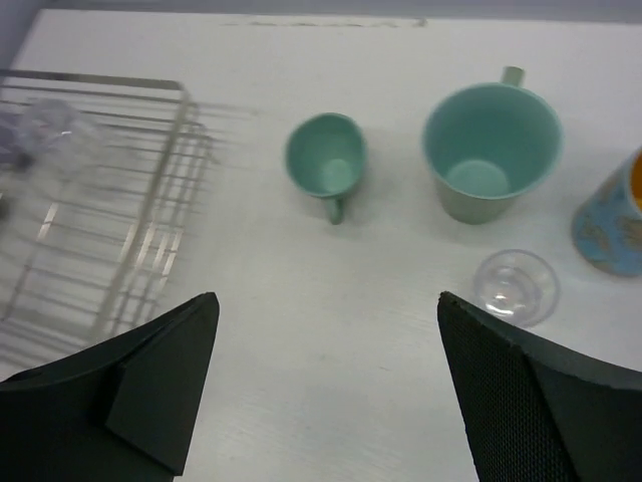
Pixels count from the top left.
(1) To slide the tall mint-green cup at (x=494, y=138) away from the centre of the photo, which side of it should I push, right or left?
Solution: left
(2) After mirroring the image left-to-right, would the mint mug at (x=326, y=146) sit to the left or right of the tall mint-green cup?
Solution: right
